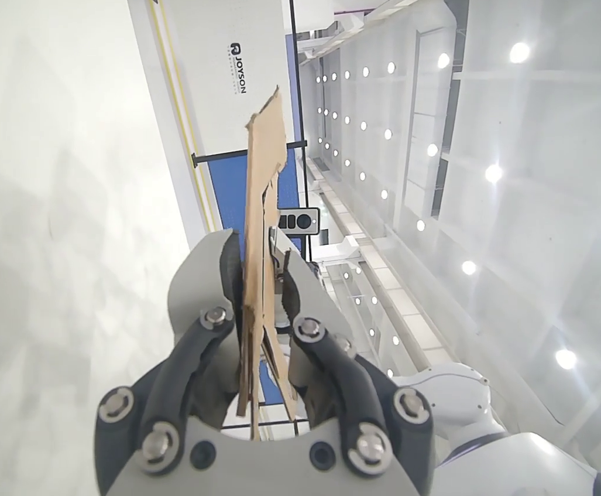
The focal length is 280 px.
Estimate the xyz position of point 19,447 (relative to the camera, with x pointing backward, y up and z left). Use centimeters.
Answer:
(-15.3, -13.9, 19.4)

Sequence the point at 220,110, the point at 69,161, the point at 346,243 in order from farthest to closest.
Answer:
the point at 346,243, the point at 220,110, the point at 69,161

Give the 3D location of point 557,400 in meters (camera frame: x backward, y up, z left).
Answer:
(-3.626, -1.950, -3.312)

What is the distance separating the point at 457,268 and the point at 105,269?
5496 millimetres

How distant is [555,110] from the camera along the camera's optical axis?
328.5 cm

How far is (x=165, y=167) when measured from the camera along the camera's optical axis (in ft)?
1.653

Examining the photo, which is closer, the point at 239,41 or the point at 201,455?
the point at 201,455

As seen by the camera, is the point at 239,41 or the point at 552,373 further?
the point at 552,373

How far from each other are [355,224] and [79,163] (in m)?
7.175

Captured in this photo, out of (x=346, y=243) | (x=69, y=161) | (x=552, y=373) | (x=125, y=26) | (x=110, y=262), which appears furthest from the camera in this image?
(x=346, y=243)

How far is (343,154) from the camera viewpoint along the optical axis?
737.2 centimetres

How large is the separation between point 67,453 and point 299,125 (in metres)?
3.019

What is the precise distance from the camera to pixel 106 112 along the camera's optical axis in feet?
1.045

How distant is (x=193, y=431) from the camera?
0.057 meters

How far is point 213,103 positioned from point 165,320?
2.731m

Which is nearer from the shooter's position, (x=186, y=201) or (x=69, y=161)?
(x=69, y=161)

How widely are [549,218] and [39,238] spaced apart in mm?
4673

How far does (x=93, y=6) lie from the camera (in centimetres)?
30.3

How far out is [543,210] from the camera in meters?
3.617

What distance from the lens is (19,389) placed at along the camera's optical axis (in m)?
0.163

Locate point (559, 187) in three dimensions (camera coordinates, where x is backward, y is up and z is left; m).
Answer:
(-3.406, 0.695, -2.988)

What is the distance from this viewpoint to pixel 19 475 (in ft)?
0.485

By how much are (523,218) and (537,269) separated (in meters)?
0.677
